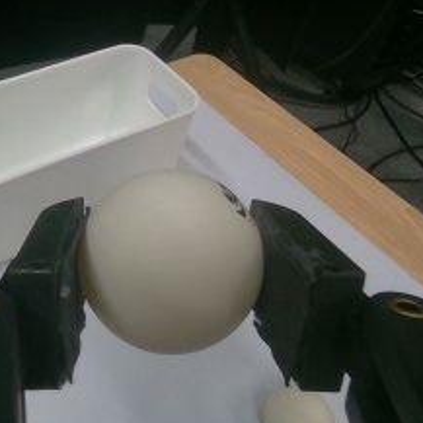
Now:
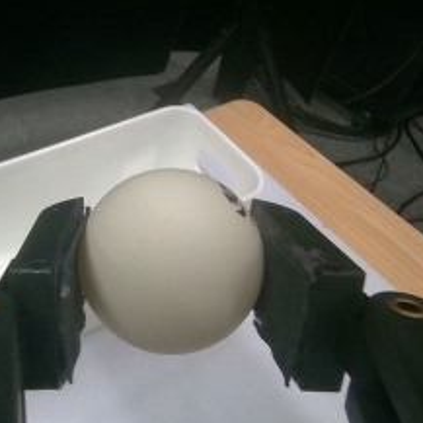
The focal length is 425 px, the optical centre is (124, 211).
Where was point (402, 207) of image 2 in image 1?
[371, 168]
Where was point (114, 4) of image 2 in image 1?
out of view
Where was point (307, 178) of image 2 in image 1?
[257, 119]
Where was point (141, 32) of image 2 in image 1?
[116, 4]
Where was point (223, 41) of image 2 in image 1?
[197, 13]
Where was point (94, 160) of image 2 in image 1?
[58, 92]
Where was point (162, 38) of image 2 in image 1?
[137, 10]
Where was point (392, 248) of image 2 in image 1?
[330, 174]
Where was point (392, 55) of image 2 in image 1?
[358, 22]
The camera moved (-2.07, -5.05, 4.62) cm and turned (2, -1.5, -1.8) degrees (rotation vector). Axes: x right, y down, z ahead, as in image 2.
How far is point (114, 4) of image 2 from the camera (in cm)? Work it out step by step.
In image 1: out of view, so can't triangulate
Depth ≈ 118.6 cm
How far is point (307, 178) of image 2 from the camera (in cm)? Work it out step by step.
In image 1: (257, 119)
Lens distortion: small
With the camera's turn undone = (257, 119) rotated by (-2, 1.5, 1.8) degrees = (271, 138)
Disparity in y = 138 - 178 = -40 px
Pixels from centre = 138 - 211 = -73 px
Depth = (focal length * move down - pixels from centre * move ahead) / disparity = (425 * (-5.05) - (-73) * 4.62) / (-40) = (-2146.25 - (-337.26)) / (-40) = -1808.99 / (-40) = 45.2 cm
